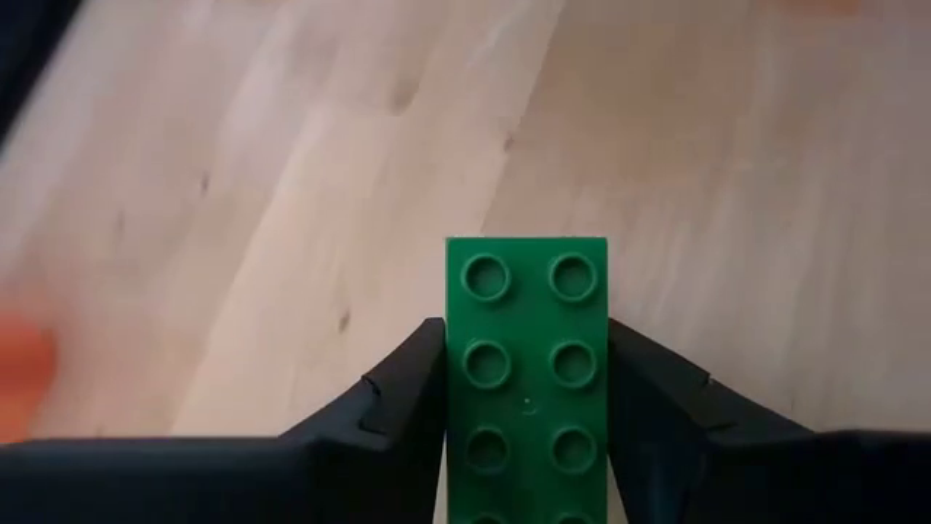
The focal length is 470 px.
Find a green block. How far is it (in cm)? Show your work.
Pixel: (525, 283)
Edge pixels: (448, 380), (605, 380)
Apparent span = 605 − 448 = 157 px
Physical span ≈ 2.9 cm
Depth = focal length × physical span / apparent span = 470 × 2.9 / 157 = 8.7 cm
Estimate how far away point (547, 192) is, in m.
0.153
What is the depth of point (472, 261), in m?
0.088
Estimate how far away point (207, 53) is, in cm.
22.9
